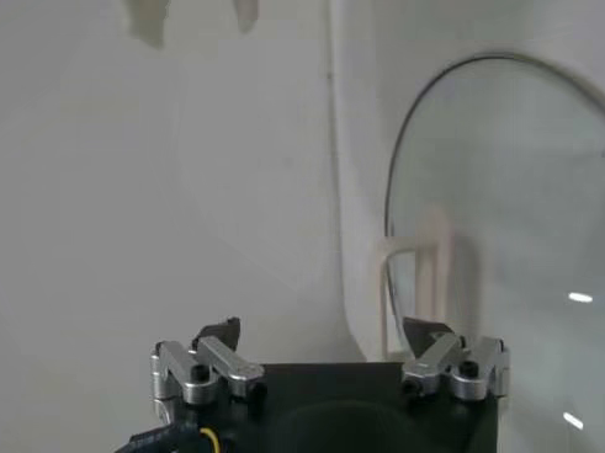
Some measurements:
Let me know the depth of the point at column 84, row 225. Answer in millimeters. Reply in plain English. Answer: From the lens, the point at column 84, row 225 is about 561 millimeters away.
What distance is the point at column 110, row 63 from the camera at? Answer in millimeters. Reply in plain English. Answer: From the lens, the point at column 110, row 63 is about 508 millimeters away.
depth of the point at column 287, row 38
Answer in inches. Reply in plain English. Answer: Along the camera's viewing axis, the point at column 287, row 38 is 21.1 inches out.
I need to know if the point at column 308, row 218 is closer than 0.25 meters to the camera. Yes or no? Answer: no
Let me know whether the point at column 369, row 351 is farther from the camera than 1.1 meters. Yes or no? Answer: no
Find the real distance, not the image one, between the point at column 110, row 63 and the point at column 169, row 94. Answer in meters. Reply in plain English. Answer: In the real scene, the point at column 110, row 63 and the point at column 169, row 94 are separated by 0.078 meters, point to point.
